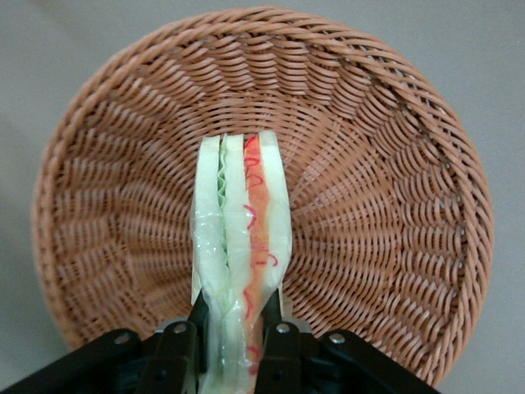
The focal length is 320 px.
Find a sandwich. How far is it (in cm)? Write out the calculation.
Location: (243, 246)
Endpoints: (193, 262), (289, 261)
Apparent size = sqrt((289 - 193)**2 + (262 - 261)**2) = 96 px
Physical size ~ 4.6 cm
Depth = focal length * physical size / apparent size = 320 * 4.6 / 96 = 15.3 cm
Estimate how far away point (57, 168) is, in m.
0.205
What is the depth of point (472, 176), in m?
0.182
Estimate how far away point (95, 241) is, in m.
0.242
